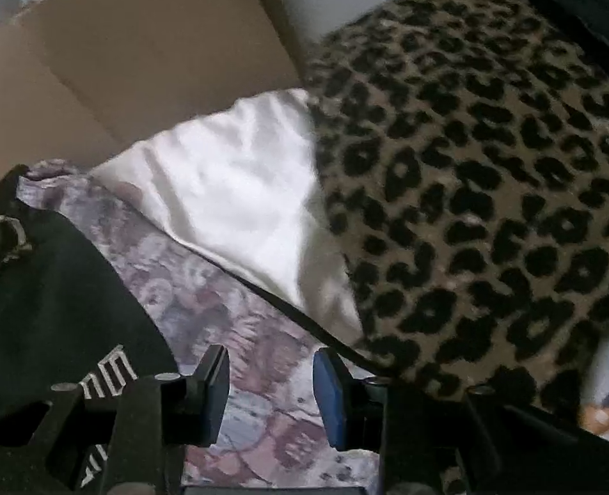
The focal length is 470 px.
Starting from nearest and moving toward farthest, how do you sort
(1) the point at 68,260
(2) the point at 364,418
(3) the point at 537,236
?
(2) the point at 364,418 < (3) the point at 537,236 < (1) the point at 68,260

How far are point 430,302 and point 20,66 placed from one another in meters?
0.470

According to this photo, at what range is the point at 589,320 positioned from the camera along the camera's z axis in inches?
7.38

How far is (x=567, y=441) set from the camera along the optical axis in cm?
6.6

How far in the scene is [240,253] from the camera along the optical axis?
0.337m

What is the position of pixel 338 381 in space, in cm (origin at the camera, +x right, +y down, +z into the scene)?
(0.8, 3.0, 10.3)

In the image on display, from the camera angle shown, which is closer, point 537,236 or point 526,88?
point 537,236

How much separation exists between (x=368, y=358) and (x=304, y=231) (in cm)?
9.9

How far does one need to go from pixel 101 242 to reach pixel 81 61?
19.4cm

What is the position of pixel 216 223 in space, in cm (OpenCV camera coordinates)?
(-6.8, -1.9, 36.7)

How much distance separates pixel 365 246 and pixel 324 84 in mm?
130

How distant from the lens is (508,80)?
0.859 feet

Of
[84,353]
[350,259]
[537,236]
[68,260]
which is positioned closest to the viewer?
[537,236]

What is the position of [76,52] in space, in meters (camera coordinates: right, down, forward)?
(-0.222, -0.193, 0.402)

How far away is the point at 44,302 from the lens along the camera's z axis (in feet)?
1.208

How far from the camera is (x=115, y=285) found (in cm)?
34.5

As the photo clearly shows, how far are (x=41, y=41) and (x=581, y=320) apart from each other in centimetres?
49.3

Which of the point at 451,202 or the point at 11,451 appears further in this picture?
the point at 451,202

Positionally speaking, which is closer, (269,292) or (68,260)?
(269,292)

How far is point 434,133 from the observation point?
247 millimetres

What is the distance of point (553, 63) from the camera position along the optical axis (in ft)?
0.884

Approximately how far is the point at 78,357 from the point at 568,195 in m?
0.336

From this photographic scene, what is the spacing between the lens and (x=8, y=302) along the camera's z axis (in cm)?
38.5
